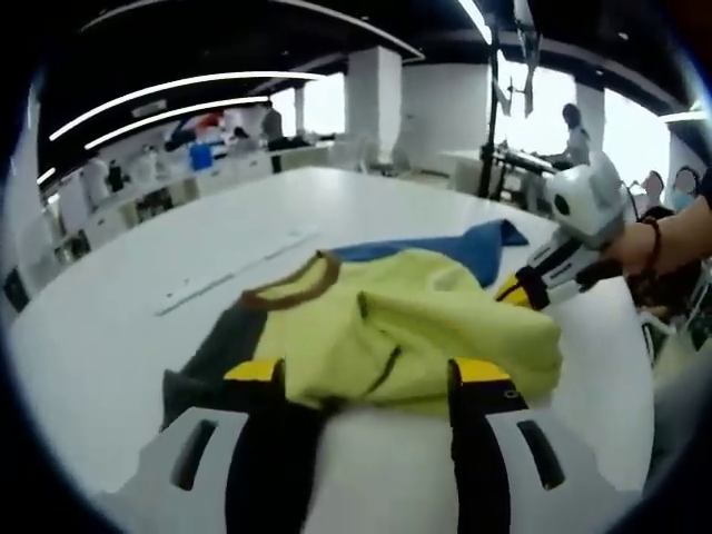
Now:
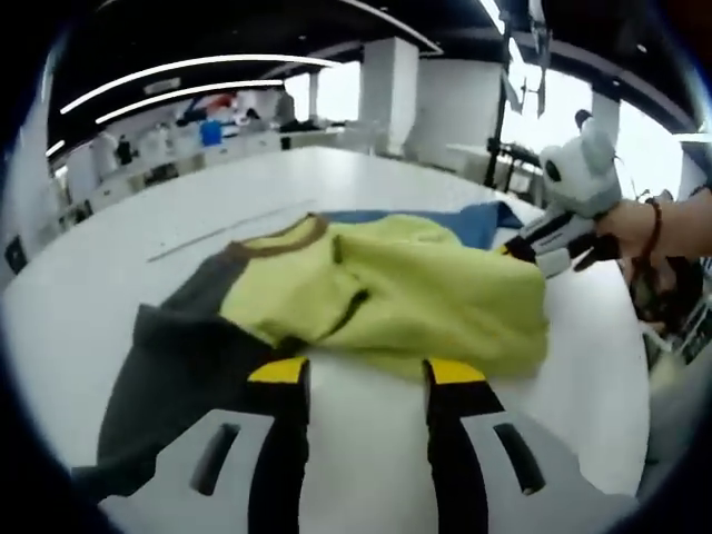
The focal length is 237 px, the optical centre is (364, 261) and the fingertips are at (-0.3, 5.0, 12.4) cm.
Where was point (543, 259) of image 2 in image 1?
[554, 292]
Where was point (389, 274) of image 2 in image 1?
[418, 330]
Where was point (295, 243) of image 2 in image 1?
[309, 289]
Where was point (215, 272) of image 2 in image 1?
[235, 328]
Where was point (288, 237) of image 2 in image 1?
[302, 283]
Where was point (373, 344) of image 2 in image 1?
[410, 396]
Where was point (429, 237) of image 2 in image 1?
[444, 280]
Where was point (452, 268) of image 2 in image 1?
[475, 323]
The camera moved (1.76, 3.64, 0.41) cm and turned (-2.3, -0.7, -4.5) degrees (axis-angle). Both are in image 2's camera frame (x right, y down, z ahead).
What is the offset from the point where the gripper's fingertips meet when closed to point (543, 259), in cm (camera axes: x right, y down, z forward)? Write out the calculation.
In image 1: (554, 292)
Lens distortion: too large to triangulate
Estimated depth ≈ 15.7 cm
Right of the camera ≈ 15.0 cm
Down from the camera ≈ -0.1 cm
From the fingertips = (right, down, depth) - fingertips = (15.0, -0.1, 15.7) - (-0.3, 5.0, 12.4) = (15.3, -5.1, 3.3) cm
If I closed now, would that point be between the fingertips? no
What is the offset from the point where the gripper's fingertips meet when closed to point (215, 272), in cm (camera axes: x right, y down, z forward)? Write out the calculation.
In image 1: (235, 328)
Lens distortion: too large to triangulate
Estimated depth ≈ 19.7 cm
Right of the camera ≈ -14.6 cm
Down from the camera ≈ 1.0 cm
From the fingertips = (right, down, depth) - fingertips = (-14.6, 1.0, 19.7) - (-0.3, 5.0, 12.4) = (-14.3, -4.0, 7.3) cm
If I closed now, would that point be between the fingertips? no
